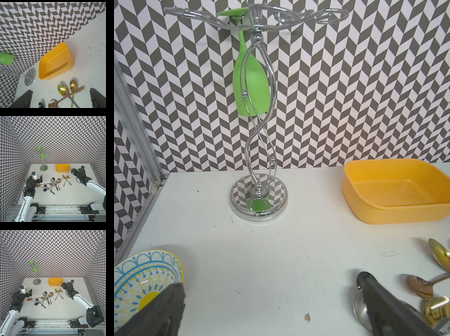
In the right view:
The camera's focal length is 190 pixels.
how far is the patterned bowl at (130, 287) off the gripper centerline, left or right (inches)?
8.4 inches to the left.
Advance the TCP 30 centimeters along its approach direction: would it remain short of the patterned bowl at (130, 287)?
No.
